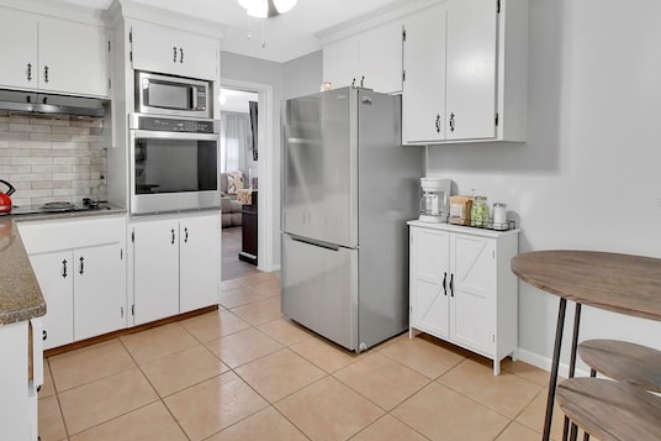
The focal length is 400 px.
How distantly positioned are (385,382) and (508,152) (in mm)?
1650

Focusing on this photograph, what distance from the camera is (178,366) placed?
8.35 ft

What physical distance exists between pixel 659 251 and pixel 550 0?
5.04 feet

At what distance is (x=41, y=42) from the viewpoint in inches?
104

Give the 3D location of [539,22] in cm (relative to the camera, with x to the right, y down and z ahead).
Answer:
(127, -121, 248)

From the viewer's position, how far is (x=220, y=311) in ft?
11.4

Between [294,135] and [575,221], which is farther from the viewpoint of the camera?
[294,135]

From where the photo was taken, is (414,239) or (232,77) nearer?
(414,239)

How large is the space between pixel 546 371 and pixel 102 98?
362 centimetres

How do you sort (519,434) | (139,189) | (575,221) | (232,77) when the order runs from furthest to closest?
(232,77) → (139,189) → (575,221) → (519,434)

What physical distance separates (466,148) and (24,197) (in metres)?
3.29

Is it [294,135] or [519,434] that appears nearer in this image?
[519,434]

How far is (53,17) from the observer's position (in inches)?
105

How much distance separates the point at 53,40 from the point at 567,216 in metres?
3.60

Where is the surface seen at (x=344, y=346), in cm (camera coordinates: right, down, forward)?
(9, 85, 279)

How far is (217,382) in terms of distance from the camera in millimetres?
2374

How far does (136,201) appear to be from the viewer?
2875 millimetres

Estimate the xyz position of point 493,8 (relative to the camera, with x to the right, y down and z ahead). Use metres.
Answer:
(0.95, -1.24, 2.35)

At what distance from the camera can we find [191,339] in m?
2.94

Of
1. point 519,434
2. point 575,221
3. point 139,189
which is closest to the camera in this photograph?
point 519,434

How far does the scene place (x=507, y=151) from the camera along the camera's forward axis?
106 inches

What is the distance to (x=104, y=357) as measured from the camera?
8.63ft

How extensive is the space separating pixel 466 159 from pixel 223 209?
5601 mm
